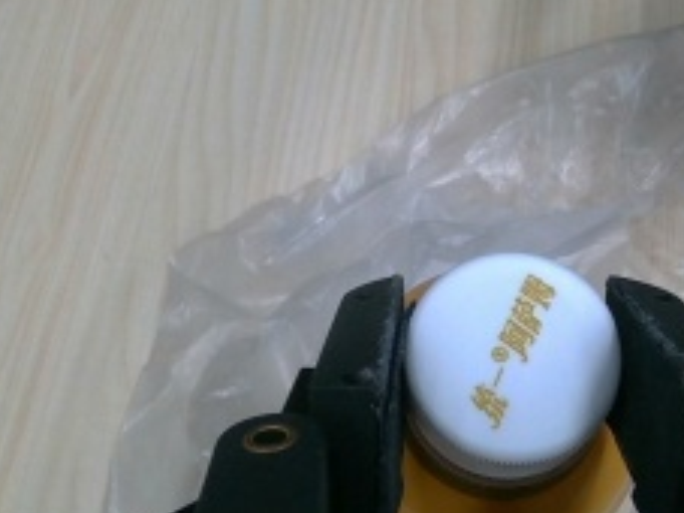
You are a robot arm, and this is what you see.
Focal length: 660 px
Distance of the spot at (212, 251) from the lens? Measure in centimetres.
Approximately 25.9 cm.
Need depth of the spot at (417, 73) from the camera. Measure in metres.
It's roughly 0.313 m from the lens.
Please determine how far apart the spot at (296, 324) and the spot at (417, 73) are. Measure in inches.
Estimated: 5.9 in.
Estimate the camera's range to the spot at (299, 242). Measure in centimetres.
Its depth is about 25.8 cm.
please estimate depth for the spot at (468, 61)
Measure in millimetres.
Roughly 311 mm from the viewpoint.
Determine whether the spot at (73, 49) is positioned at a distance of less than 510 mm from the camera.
Yes.
